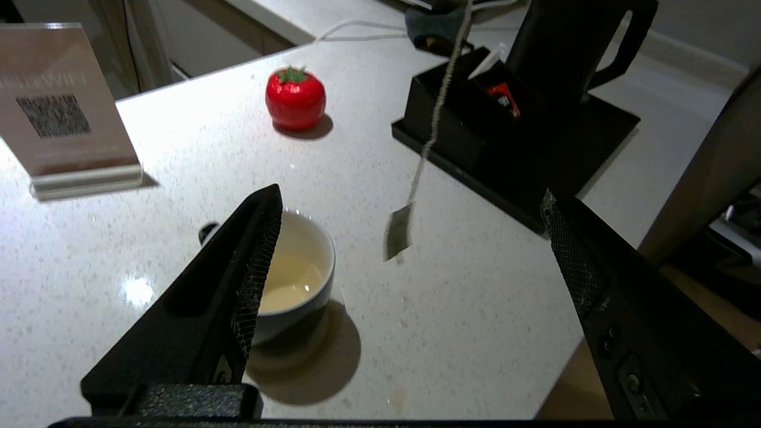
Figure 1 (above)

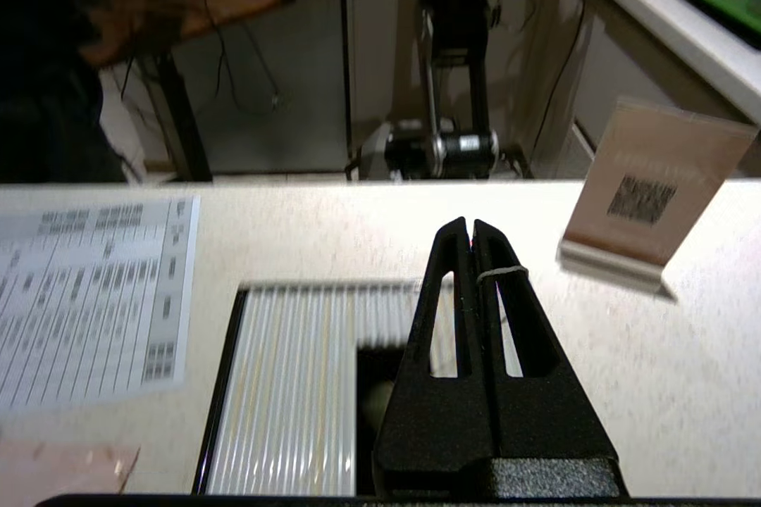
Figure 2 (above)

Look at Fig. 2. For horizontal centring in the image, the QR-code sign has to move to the left.
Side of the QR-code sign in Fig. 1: left.
